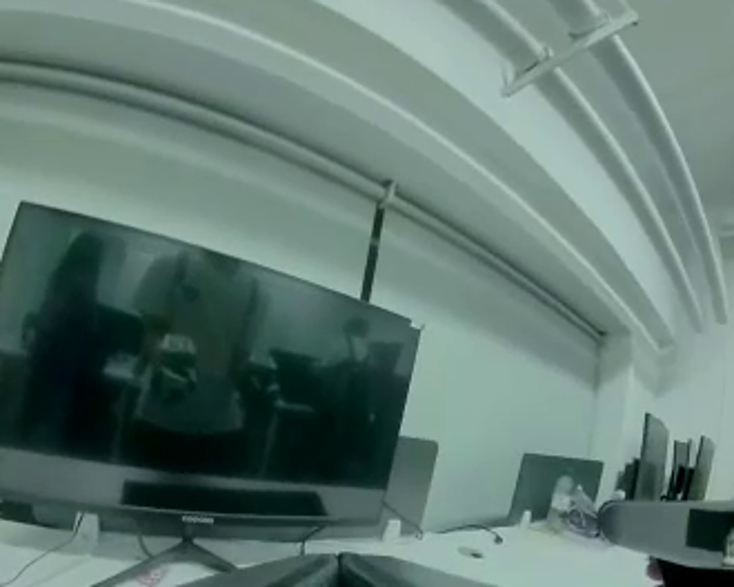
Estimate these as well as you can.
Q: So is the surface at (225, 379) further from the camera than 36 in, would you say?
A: No.
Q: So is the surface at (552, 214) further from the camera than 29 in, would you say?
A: Yes.
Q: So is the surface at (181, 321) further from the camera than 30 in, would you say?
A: No.
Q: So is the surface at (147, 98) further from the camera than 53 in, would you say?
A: No.
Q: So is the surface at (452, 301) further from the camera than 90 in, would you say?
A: No.
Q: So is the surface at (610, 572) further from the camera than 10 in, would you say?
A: Yes.
